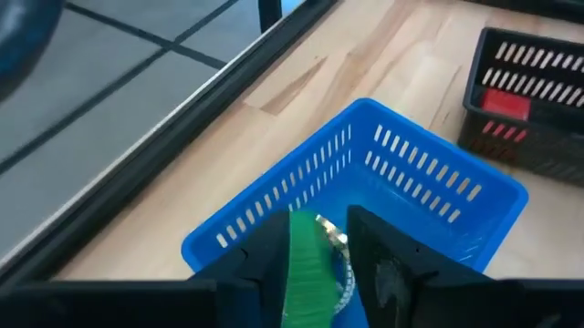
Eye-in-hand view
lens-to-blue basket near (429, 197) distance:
20 cm
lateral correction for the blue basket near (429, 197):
right
